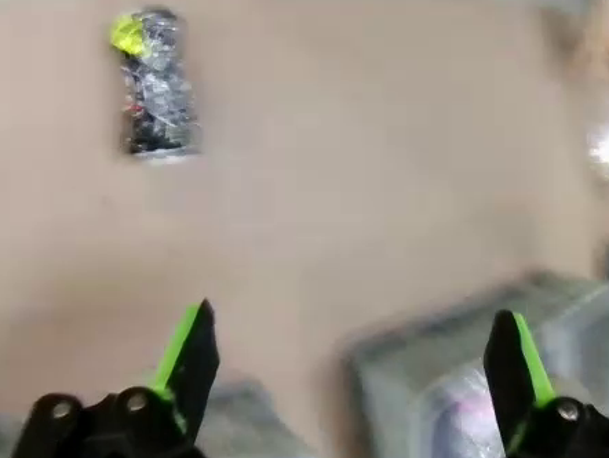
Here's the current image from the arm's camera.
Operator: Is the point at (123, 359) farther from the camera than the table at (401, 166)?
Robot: No
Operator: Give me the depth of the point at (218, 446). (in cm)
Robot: 30 cm
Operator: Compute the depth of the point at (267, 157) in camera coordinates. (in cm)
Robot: 40 cm
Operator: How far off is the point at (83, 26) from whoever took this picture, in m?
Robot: 0.34 m
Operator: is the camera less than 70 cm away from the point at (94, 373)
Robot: Yes
